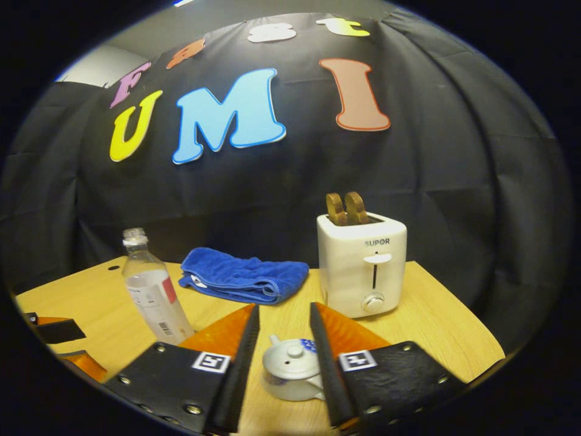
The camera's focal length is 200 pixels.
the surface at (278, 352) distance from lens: 13cm
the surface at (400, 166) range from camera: 44cm
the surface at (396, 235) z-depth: 23cm
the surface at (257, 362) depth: 18cm
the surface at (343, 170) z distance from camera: 46cm
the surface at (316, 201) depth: 48cm
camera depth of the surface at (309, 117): 44cm
